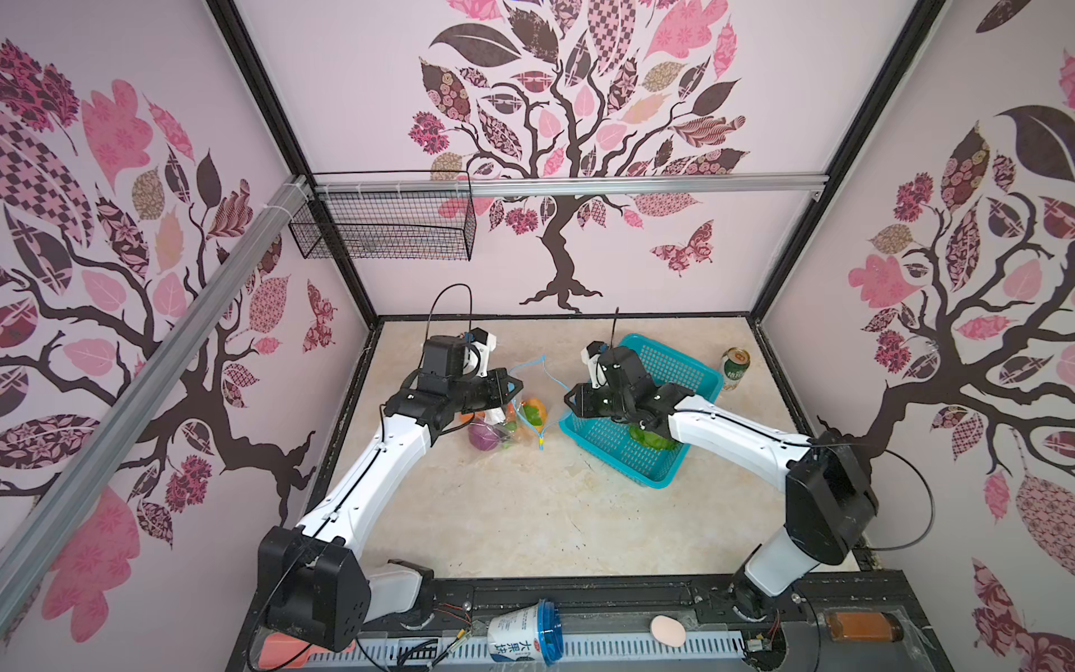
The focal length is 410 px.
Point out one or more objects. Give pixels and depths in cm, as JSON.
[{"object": "green drink can", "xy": [734, 362], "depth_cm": 98.5}, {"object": "pink egg shaped toy", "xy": [668, 630], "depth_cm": 72.1}, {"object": "brown amber bottle", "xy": [885, 626], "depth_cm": 69.9}, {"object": "white slotted cable duct", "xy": [383, 651], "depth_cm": 72.0}, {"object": "white blue yogurt cup", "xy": [534, 634], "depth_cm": 65.6}]
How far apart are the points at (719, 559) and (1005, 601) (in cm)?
40.2
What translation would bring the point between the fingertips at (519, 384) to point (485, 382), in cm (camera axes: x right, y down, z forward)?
-5.4, -1.1, -9.7
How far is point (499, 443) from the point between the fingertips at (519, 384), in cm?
21.1
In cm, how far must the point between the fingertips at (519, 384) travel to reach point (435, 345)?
23.6
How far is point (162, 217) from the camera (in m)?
0.598
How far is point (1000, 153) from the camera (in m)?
0.601
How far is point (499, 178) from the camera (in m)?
0.949
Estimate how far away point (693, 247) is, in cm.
112.1
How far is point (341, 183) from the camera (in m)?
0.932
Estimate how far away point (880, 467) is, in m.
0.831
